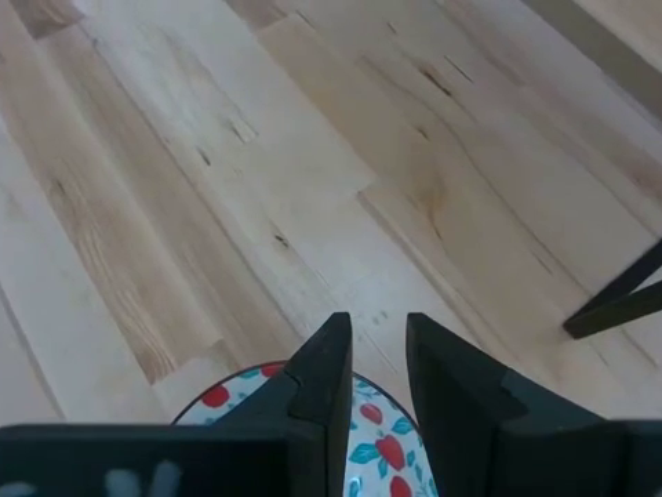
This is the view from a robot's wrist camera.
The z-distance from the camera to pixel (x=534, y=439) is 0.050 m.
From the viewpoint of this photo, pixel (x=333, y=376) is 0.072 m away.
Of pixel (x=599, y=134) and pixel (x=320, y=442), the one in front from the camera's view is pixel (x=320, y=442).
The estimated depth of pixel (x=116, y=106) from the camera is 0.301 m.
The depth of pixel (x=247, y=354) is 0.242 m.
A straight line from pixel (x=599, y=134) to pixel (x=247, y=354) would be 0.267 m long.
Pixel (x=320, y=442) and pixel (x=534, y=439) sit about 0.024 m from each other.
